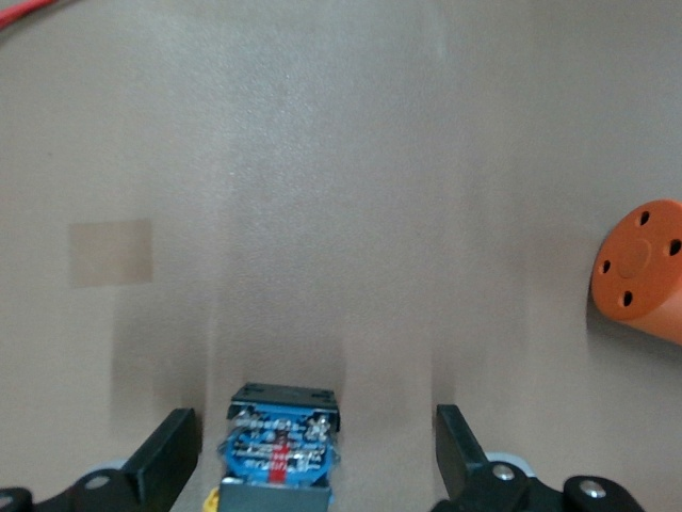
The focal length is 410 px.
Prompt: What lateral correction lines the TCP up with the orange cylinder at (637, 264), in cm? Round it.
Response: Right 11 centimeters.

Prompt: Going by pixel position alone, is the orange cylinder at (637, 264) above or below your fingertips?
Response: Above.

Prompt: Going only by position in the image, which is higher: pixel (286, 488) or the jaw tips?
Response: The jaw tips.

